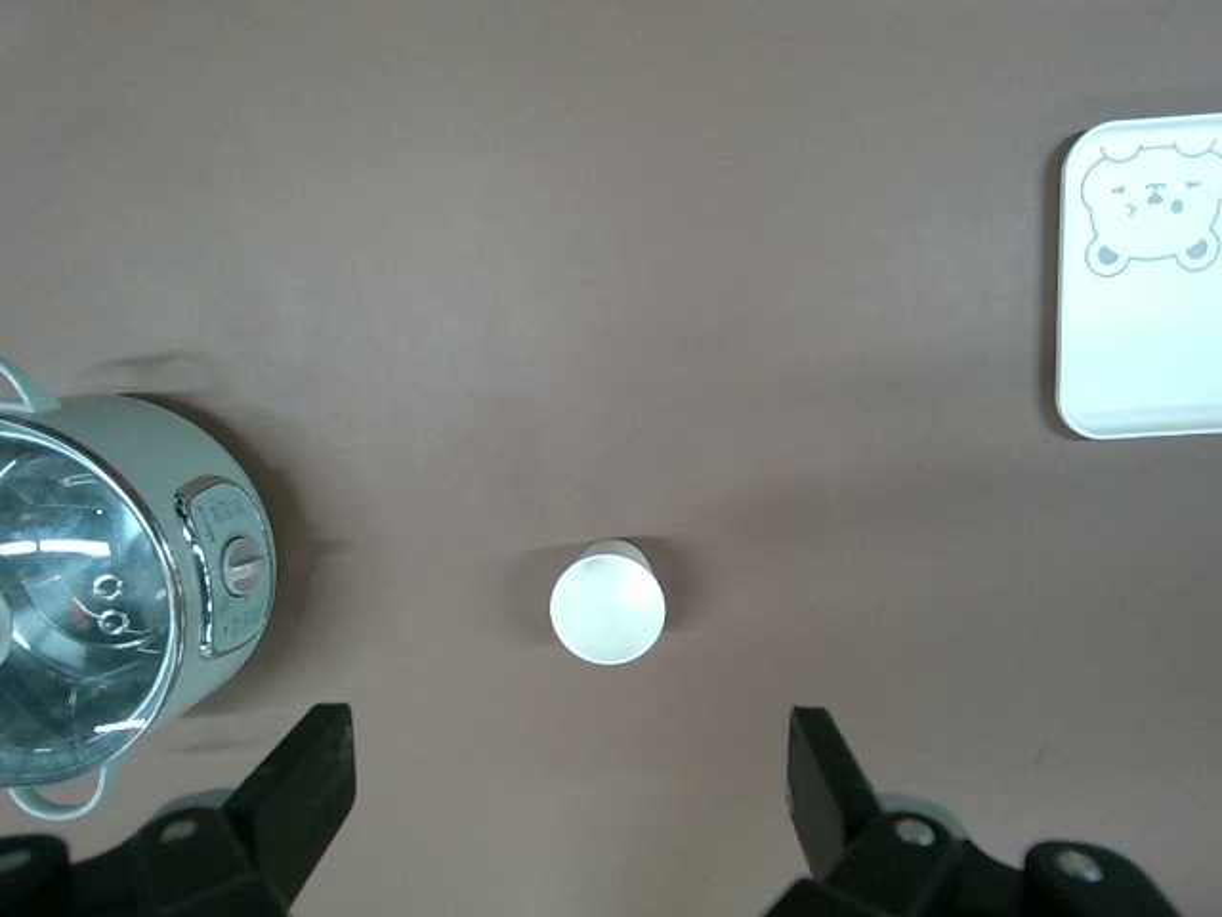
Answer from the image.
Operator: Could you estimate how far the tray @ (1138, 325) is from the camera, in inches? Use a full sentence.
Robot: The tray @ (1138, 325) appears at a camera distance of 21.0 in.
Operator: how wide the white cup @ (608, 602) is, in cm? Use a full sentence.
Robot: The true width of the white cup @ (608, 602) is 7.9 cm.
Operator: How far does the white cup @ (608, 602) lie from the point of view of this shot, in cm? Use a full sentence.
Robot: The camera is separated from the white cup @ (608, 602) by 49.0 cm.
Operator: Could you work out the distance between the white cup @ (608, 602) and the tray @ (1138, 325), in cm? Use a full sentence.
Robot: From the white cup @ (608, 602) to the tray @ (1138, 325) it is 43.2 cm.
